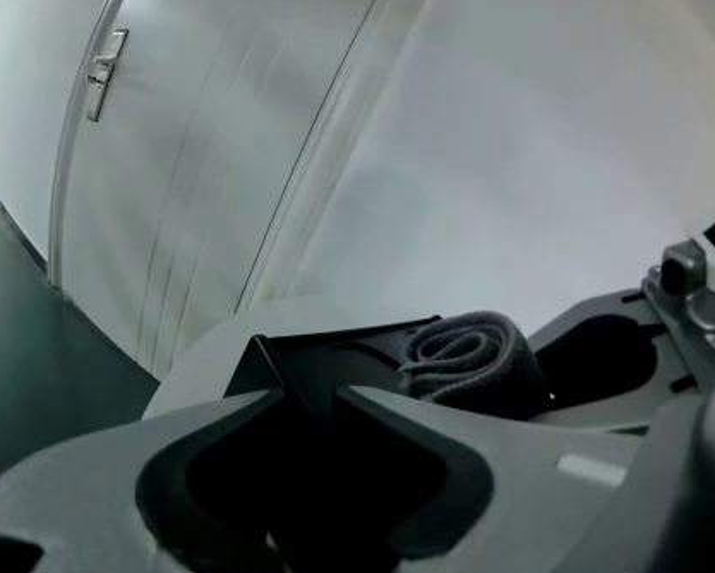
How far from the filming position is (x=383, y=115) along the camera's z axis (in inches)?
18.46

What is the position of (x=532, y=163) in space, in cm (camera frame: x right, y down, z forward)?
(37.5, -24.5, 47.1)

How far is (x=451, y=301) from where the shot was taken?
0.568 metres

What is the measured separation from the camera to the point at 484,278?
54.6 cm

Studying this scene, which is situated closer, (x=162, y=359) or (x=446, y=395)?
(x=446, y=395)

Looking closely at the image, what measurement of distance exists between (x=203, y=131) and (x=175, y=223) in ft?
0.875

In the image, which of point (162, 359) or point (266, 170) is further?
point (162, 359)

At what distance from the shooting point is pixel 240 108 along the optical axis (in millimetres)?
482

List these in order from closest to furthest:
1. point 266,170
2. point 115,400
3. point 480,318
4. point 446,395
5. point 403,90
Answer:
point 446,395 < point 480,318 < point 403,90 < point 266,170 < point 115,400

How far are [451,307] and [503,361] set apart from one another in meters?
0.494

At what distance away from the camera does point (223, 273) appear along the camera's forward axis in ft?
2.023

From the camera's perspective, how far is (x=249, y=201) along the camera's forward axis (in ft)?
1.805

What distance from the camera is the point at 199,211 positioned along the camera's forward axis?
0.570 meters

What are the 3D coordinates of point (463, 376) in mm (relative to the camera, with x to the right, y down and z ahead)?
(45, 37, 105)

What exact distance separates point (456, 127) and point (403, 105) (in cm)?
11.7

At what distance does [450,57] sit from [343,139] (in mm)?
292

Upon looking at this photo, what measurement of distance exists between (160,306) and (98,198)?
46.5 cm

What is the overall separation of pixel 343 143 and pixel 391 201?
0.521ft

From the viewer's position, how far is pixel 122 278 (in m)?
0.680

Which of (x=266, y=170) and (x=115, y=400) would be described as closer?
(x=266, y=170)

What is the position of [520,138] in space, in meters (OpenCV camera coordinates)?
(0.351, -0.296, 0.460)

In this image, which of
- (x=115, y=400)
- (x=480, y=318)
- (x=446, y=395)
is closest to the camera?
(x=446, y=395)

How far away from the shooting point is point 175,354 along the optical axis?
0.739 meters
